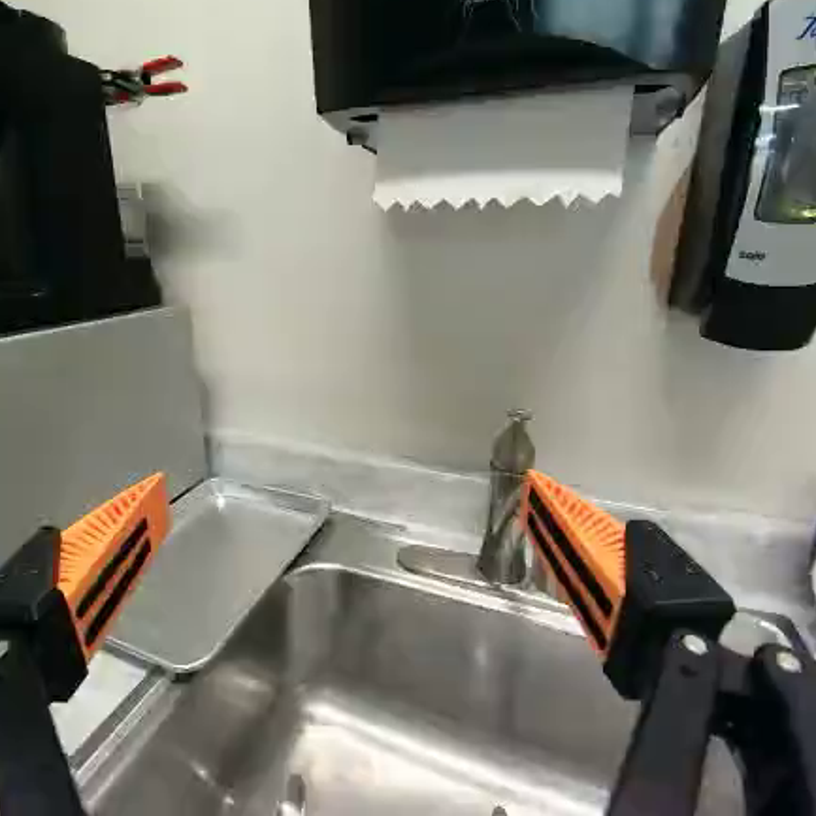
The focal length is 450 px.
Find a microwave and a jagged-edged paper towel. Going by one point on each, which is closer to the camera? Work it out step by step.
Microwave: at (81, 423), depth ≈ 53.3 cm
Jagged-edged paper towel: at (504, 149), depth ≈ 36.3 cm
Compare the depths: 36.3 < 53.3
Closer to the camera: jagged-edged paper towel
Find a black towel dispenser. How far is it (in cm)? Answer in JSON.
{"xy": [532, 8], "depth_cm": 30.7}
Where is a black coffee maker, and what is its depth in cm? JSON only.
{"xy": [32, 159], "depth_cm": 47.6}
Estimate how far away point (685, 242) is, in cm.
47.5
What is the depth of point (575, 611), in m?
0.14
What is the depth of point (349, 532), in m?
0.67
